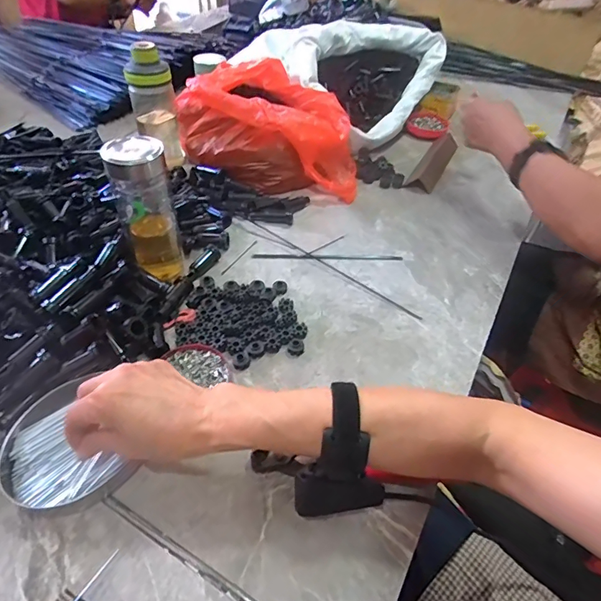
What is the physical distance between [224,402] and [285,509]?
12.0cm

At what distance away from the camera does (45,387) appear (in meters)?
0.422

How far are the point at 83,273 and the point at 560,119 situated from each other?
1.067m

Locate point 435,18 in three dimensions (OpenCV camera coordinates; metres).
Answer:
(0.377, -0.787, 1.215)

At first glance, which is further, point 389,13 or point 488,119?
point 389,13

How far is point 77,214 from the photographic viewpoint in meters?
0.574

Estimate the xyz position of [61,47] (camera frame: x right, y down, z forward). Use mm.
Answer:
(-546, -579, 996)

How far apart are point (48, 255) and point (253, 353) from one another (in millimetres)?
300

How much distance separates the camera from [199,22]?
1.393 meters

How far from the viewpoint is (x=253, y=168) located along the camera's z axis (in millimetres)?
687

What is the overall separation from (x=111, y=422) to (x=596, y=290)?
0.898m

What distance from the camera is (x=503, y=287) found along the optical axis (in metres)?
0.595

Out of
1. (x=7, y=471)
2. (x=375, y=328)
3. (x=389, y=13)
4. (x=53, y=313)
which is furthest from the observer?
(x=389, y=13)

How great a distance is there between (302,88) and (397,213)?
0.944 feet

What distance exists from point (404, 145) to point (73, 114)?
67.0 centimetres

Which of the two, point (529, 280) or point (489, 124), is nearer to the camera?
point (489, 124)

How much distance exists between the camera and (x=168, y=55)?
91.8 cm

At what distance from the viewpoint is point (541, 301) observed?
86.3cm

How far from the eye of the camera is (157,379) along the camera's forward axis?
0.344m

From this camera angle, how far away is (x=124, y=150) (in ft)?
1.488

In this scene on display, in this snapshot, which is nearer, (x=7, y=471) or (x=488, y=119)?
(x=7, y=471)

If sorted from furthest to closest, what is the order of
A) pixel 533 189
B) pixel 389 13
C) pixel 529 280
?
1. pixel 389 13
2. pixel 529 280
3. pixel 533 189

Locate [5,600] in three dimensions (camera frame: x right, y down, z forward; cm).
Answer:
(-21.8, 22.2, 32.2)
